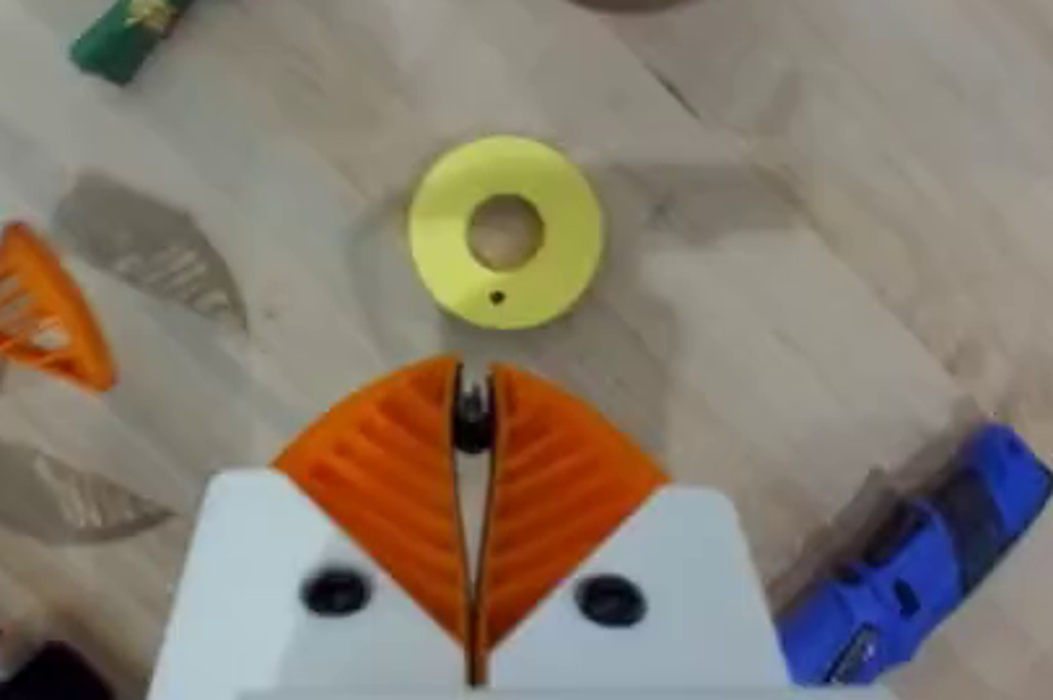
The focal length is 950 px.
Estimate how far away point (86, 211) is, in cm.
44.7
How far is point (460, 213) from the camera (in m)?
0.43
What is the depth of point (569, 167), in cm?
43.0
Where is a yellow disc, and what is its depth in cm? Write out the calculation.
Position in the image: (499, 167)
Edges: (411, 233), (603, 233)
Size in pixels = 603 - 411 = 192 px
Real size ≈ 8.8 cm
Distance from the camera = focal length * real size / size in pixels = 950 * 8.8 / 192 = 43.5 cm
